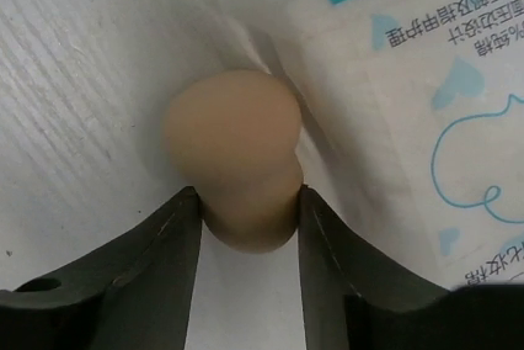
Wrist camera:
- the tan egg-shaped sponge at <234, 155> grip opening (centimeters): 3.4
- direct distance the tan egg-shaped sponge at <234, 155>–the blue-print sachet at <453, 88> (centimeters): 5.5
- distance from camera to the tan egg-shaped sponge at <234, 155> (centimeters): 12.0
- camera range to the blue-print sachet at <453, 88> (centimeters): 11.4
